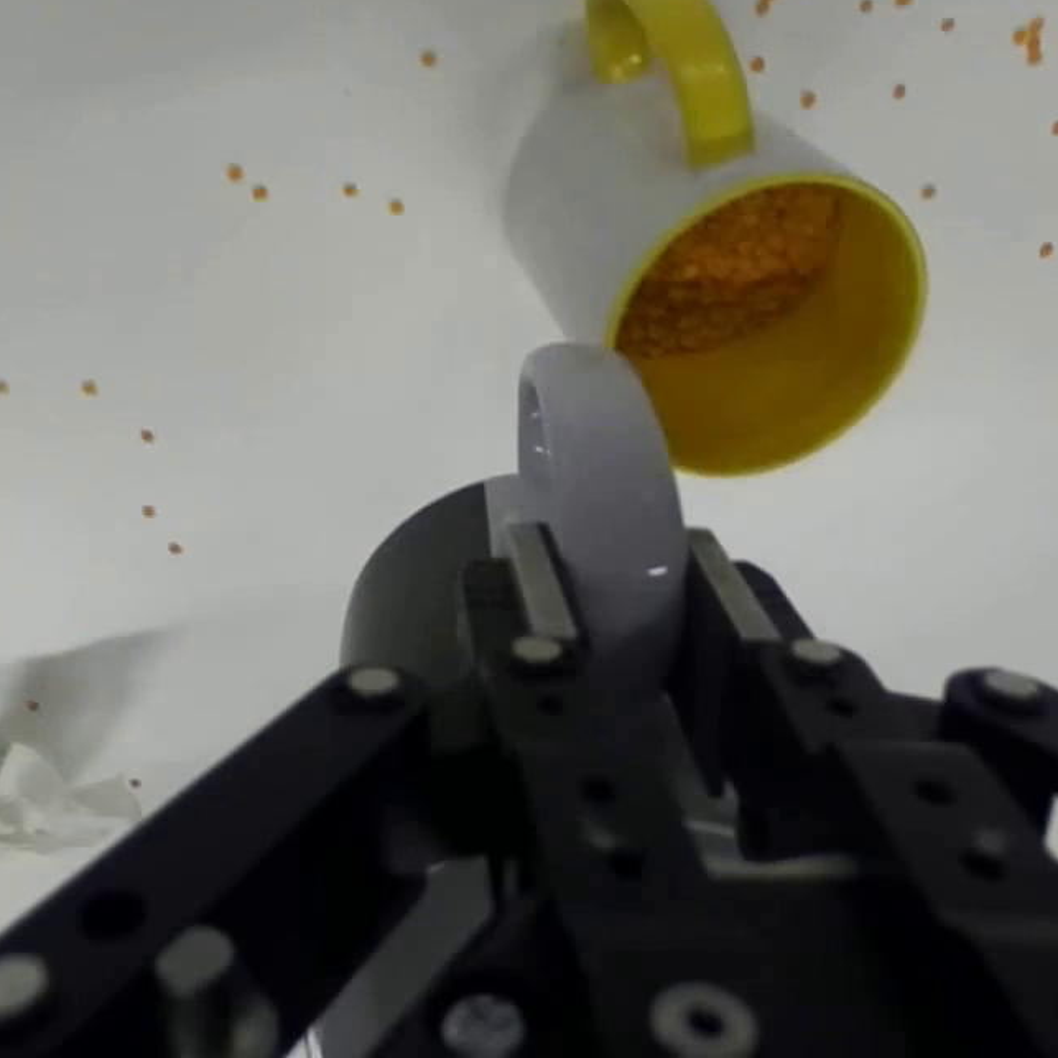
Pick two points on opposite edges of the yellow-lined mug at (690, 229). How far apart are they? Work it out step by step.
True span ≈ 12.1 cm
Endpoints: (564, 91), (861, 415)
Apparent span = √((861 − 564)² + (415 − 91)²) = 440 px
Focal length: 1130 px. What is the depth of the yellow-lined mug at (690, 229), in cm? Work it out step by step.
Distance from the camera = focal length × true span / apparent span = 1130 × 12.1 / 440 = 31.1 cm
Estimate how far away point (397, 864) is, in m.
0.116
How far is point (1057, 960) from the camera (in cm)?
7.5
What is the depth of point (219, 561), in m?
0.403
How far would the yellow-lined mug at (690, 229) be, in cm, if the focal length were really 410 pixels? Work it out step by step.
Distance from the camera = focal length × true span / apparent span = 410 × 12.1 / 440 = 11.3 cm
